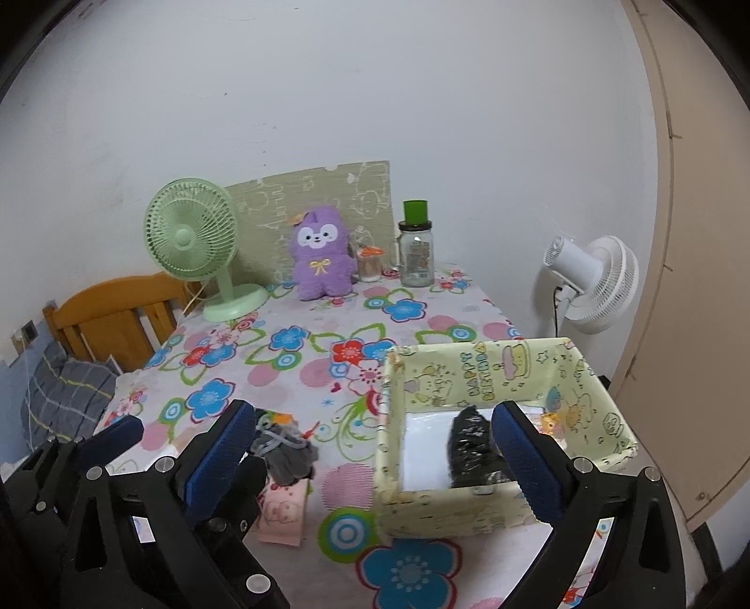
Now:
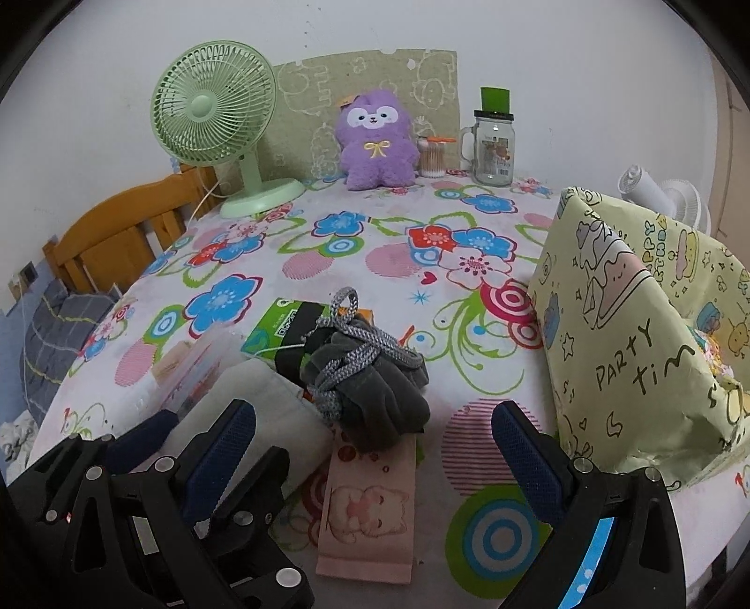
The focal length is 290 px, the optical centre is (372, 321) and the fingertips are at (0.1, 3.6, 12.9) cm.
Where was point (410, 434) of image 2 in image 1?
[303, 479]
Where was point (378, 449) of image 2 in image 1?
[287, 485]
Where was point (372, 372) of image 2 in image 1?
[278, 450]
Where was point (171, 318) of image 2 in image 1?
[177, 407]
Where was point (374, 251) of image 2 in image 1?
[307, 366]
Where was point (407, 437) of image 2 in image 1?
[302, 480]
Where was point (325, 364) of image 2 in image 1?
[258, 445]
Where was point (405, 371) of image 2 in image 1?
[295, 450]
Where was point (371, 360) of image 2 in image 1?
[277, 445]
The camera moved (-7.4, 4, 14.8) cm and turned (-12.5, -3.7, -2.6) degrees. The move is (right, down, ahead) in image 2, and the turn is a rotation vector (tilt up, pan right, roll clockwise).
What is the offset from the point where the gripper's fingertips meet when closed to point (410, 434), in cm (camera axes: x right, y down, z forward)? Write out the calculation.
Match in image 1: (303, 479)
Lens distortion: too large to triangulate
Estimated depth ≈ 13.1 cm
Right of the camera ≈ 1.8 cm
Down from the camera ≈ 5.4 cm
From the fingertips = (right, down, depth) − fingertips = (1.8, 5.4, 13.1) − (0.1, 3.6, 12.9) = (1.7, 1.8, 0.2) cm
Would closing now pinch that exact spot? maybe
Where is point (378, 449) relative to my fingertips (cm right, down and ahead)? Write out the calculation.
Match in image 1: (287, 485)
Lens distortion: too large to triangulate
Estimated depth ≈ 12.5 cm
Right of the camera ≈ 0.3 cm
Down from the camera ≈ 6.0 cm
From the fingertips = (right, down, depth) − fingertips = (0.3, 6.0, 12.5) − (0.1, 3.6, 12.9) = (0.2, 2.4, -0.4) cm
Would closing now pinch that exact spot? no
